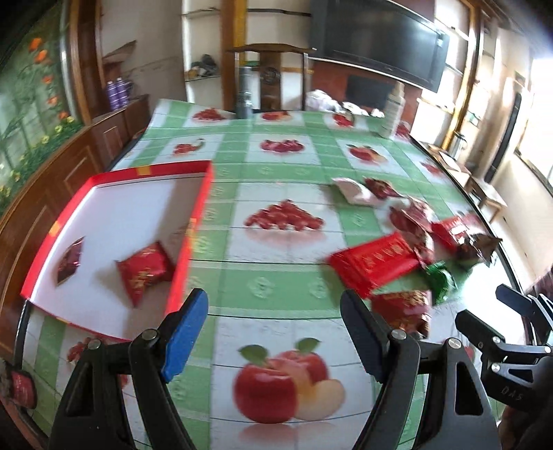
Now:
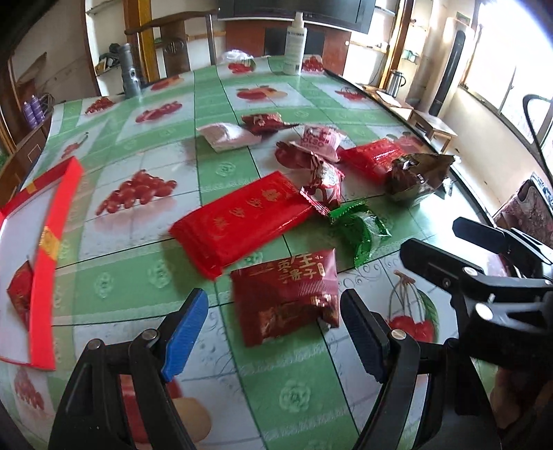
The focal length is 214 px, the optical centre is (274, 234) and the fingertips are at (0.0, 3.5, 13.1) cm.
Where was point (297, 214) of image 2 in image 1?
[412, 265]
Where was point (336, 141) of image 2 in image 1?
[429, 215]
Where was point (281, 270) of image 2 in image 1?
[404, 298]
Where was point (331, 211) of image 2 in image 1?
[428, 266]
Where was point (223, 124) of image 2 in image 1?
[354, 181]
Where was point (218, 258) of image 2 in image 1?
[370, 284]
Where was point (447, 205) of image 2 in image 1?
[490, 272]
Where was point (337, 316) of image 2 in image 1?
[428, 329]
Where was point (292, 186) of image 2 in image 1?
[407, 245]
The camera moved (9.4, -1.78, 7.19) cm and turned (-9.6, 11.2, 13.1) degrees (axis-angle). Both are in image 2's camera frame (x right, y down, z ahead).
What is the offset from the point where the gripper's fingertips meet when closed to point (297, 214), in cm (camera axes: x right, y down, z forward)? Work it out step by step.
In image 1: (412, 265)
Lens distortion: too large to triangulate
Depth ≈ 15.5 cm
Right of the camera = (x - centre x) * depth / focal length = (297 - 274) * 15.5 / 214 = 1.7 cm
Down from the camera = (y - centre y) * depth / focal length = (214 - 234) * 15.5 / 214 = -1.4 cm
From the fingertips = (right, down, depth) - fingertips = (1.7, -1.4, 15.5) - (0.0, 3.5, 13.1) = (1.7, -4.9, 2.4) cm
Between the fingers? no
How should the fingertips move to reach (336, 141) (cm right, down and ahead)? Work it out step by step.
In image 1: (429, 215)
Lens distortion: too large to triangulate
Depth ≈ 21.1 cm
Right of the camera ≈ 6.9 cm
Down from the camera ≈ -10.1 cm
From the fingertips = (right, down, depth) - fingertips = (6.9, -10.1, 21.1) - (0.0, 3.5, 13.1) = (6.9, -13.6, 8.0) cm
Between the fingers? no
